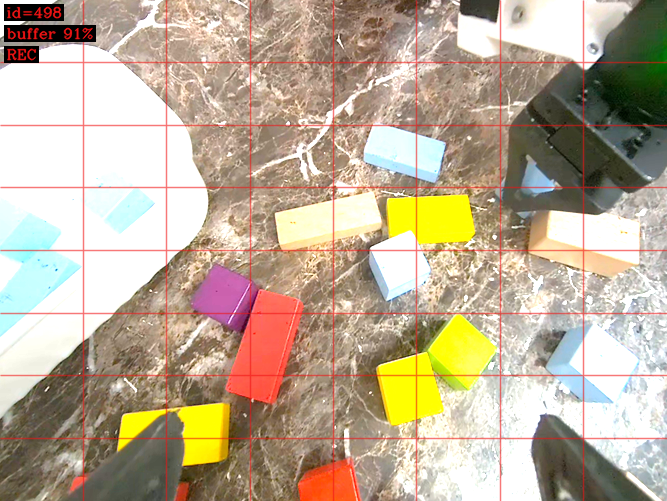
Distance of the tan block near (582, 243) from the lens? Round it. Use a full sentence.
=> The camera is separated from the tan block near (582, 243) by 23 centimeters.
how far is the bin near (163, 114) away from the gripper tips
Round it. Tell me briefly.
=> Distance from the fingertips to the bin near (163, 114): 22 centimeters.
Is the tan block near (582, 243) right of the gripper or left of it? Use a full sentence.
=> To center on the tan block near (582, 243), the arm must translate right.
